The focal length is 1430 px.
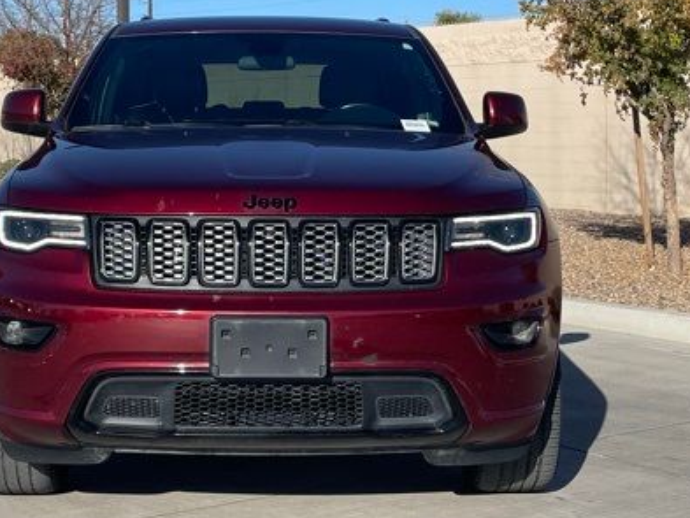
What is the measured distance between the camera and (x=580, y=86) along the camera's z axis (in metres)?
19.3

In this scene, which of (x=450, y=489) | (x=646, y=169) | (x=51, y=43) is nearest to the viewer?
(x=450, y=489)

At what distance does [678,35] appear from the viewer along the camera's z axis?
11683 mm

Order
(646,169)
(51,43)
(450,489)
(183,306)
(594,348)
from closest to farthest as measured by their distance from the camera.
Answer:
(183,306) < (450,489) < (594,348) < (646,169) < (51,43)

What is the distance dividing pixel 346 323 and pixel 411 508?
1085mm

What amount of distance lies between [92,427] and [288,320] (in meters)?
0.73

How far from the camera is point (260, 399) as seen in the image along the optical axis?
14.6 feet

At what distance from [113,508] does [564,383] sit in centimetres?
339

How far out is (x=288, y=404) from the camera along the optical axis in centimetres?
447

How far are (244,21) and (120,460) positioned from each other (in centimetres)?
201

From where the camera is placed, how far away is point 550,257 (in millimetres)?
4870

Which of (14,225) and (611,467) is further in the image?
(611,467)

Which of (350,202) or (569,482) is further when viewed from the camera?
(569,482)

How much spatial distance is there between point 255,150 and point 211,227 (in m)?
0.57

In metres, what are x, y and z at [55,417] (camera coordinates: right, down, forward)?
(-0.92, 0.50, 4.50)

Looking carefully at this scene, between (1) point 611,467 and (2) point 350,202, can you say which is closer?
(2) point 350,202

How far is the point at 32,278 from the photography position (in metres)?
4.52

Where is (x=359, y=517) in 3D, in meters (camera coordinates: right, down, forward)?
(0.05, 0.91, 5.06)

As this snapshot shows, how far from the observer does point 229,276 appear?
448cm

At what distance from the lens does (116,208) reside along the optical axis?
4.47m

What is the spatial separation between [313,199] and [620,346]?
5.29 m

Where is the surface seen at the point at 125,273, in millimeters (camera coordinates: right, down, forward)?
(-694, 45, 4496)

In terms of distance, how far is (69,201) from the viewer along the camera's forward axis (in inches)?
178
